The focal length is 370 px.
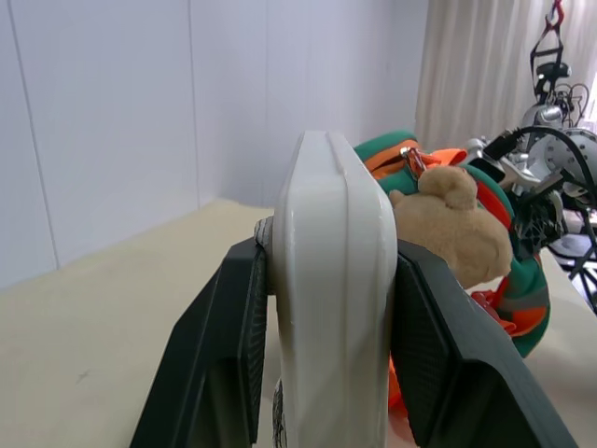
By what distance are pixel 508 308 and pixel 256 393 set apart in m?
0.331

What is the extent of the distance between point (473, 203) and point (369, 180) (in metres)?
0.182

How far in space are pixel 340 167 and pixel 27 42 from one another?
0.570 meters

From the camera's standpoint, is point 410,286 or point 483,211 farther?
point 483,211

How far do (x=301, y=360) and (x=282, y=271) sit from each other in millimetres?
21

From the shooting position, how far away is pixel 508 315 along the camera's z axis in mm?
332

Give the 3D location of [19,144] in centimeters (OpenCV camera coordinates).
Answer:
(-37.3, -10.9, 48.5)

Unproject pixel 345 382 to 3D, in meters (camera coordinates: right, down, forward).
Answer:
(0.011, 0.036, 0.085)

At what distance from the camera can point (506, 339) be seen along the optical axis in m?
0.062

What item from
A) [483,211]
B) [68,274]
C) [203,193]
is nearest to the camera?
[483,211]

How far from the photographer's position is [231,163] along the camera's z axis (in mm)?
895

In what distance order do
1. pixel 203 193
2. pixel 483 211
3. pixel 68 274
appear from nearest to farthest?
pixel 483 211
pixel 68 274
pixel 203 193

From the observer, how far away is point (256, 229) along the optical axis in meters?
0.093

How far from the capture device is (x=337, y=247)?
7.6 centimetres

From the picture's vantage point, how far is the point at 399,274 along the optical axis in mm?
79

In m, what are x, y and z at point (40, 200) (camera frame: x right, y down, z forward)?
(-0.369, -0.036, 0.521)

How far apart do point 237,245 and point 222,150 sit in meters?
0.806

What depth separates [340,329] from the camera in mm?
80

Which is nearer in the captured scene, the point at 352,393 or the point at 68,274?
the point at 352,393

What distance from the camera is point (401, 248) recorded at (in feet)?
0.275

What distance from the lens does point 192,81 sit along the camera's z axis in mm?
750

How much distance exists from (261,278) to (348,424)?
43mm

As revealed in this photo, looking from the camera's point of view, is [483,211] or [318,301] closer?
[318,301]
